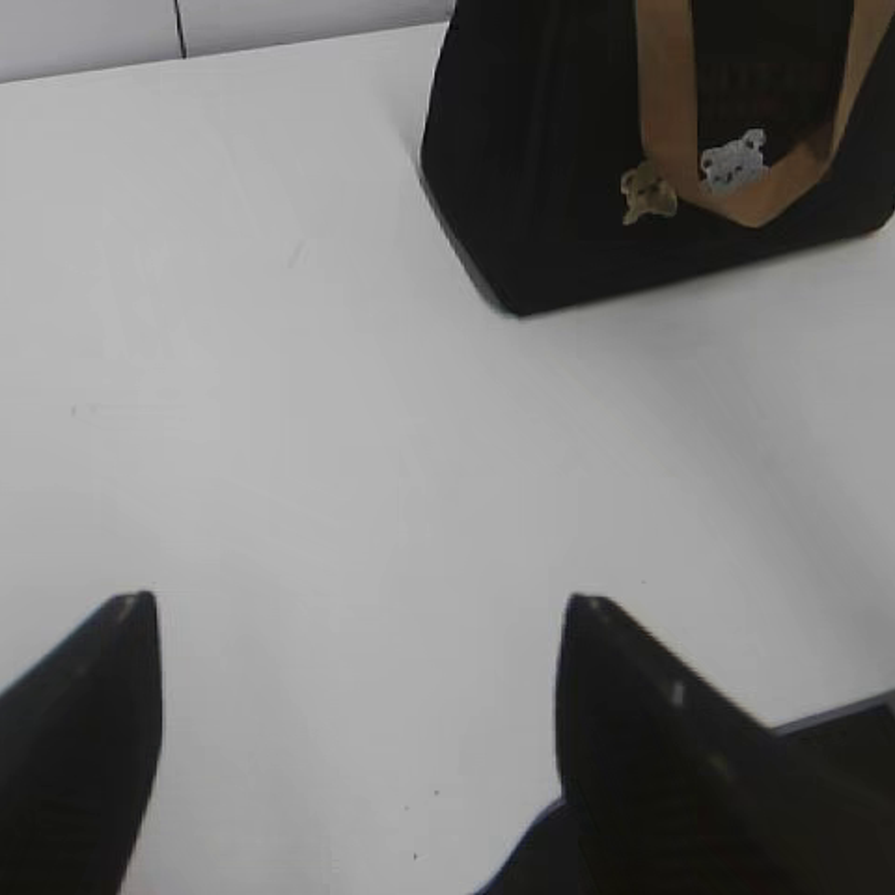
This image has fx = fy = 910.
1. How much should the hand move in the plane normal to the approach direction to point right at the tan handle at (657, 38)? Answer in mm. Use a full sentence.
To line the gripper up with the tan handle at (657, 38) in its own frame, it should move 121mm to the right and 87mm up.
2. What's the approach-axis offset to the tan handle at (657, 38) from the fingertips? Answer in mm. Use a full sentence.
Measured along the approach axis, the fingertips are short of the tan handle at (657, 38) by 301mm.
